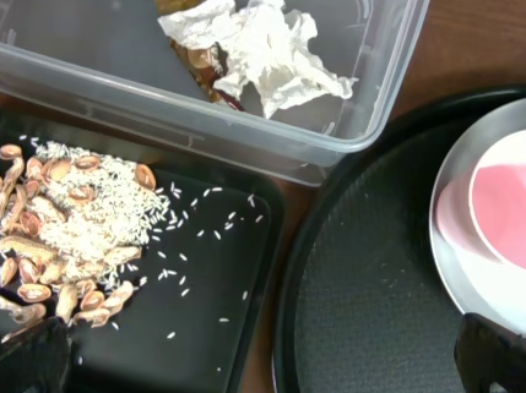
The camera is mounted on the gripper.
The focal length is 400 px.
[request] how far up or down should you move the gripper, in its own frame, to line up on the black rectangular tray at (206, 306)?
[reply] 12.5 cm down
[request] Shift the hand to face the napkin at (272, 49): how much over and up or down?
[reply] 0.4 cm to the right and 4.3 cm up
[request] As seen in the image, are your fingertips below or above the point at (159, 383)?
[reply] Above
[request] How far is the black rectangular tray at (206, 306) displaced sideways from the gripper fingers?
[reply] 4.3 cm to the left
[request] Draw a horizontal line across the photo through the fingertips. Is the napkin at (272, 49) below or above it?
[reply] Above
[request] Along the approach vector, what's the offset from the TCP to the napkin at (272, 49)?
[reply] About 21.5 cm
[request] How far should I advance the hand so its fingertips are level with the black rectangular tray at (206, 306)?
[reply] About 15.2 cm
